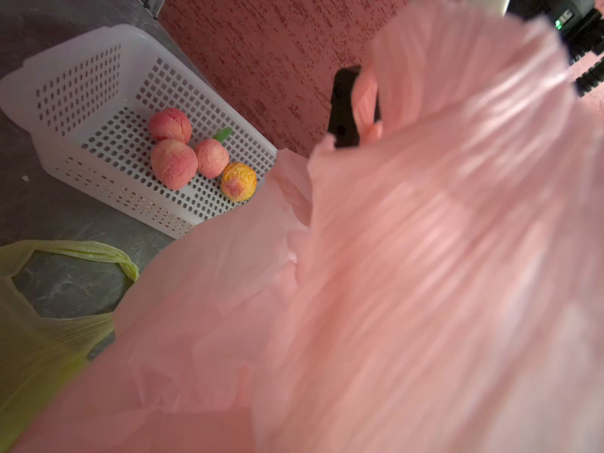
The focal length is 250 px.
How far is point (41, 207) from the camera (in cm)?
28.9
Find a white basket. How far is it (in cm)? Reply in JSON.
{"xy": [85, 93], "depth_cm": 33.4}
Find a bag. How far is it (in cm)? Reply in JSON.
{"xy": [25, 353], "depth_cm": 22.5}
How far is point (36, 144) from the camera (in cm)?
26.9
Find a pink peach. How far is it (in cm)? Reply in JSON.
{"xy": [214, 157], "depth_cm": 45.1}
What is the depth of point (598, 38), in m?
0.152
